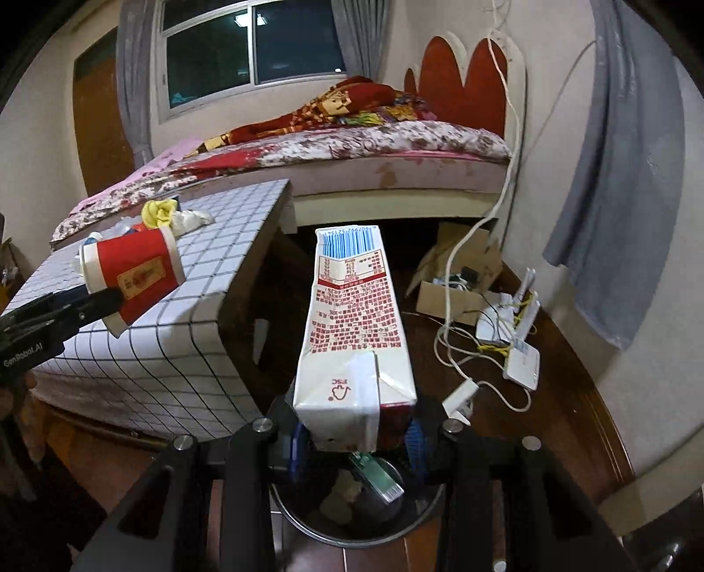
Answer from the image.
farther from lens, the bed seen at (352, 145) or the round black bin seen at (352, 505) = The bed.
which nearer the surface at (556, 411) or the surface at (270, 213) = The surface at (270, 213).
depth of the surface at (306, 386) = 8 centimetres.
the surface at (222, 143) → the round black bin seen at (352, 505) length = 172 centimetres.
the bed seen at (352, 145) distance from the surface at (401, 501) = 87 centimetres.
